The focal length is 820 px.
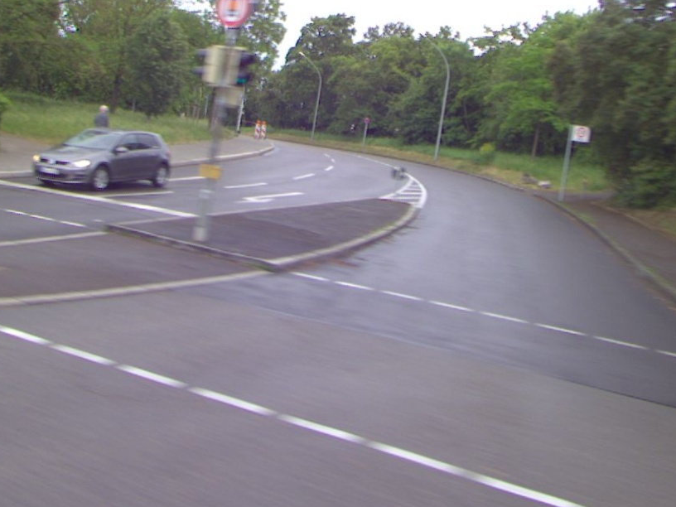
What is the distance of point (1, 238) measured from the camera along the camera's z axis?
11627 mm

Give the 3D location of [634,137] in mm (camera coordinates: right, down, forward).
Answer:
(11304, -4346, 31833)

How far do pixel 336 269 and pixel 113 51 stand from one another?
32.0m

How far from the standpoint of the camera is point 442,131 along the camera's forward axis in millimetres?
64625

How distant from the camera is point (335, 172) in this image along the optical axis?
35.4 metres

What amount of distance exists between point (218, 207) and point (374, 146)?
2108 inches

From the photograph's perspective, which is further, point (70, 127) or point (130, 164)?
point (70, 127)

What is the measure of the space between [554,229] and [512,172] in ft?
78.7

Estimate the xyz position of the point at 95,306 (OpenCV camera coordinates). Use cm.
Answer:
(-246, 51, 817)

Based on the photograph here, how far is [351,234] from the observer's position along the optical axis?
16.6 m

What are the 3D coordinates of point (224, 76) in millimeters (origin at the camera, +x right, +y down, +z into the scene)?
(-6356, -9483, 44645)

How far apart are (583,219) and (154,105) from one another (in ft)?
66.8

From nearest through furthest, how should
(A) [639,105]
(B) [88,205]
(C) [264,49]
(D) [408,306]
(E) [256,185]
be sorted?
(D) [408,306]
(B) [88,205]
(E) [256,185]
(A) [639,105]
(C) [264,49]

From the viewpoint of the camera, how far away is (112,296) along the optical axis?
348 inches

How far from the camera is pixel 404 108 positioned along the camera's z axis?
219 feet

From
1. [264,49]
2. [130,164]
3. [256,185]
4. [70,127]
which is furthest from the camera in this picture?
[264,49]

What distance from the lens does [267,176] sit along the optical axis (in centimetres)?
2985

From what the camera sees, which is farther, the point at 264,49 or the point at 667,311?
the point at 264,49

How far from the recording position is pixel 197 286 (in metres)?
10.1

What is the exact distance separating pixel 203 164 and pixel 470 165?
2726 cm

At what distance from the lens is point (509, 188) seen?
40505 mm

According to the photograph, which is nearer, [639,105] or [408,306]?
[408,306]

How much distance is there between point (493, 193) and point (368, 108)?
137 ft
